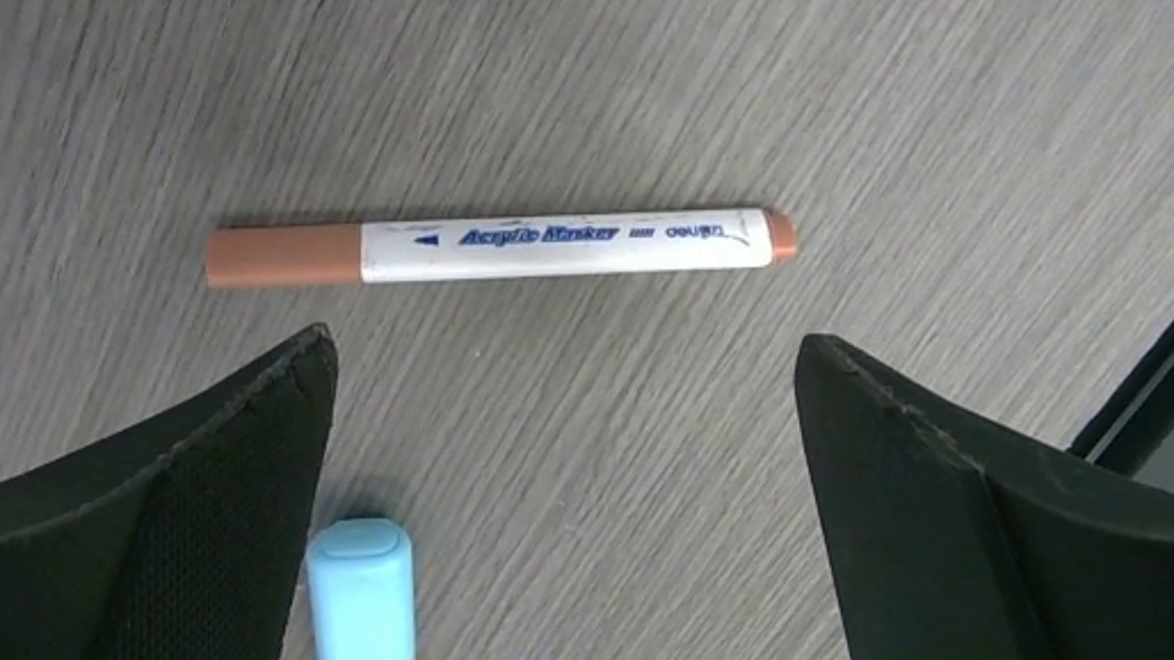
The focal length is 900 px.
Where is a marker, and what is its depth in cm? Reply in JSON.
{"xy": [706, 238], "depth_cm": 19.2}
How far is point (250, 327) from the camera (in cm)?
19.3
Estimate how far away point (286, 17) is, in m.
0.169
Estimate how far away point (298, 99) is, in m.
0.176
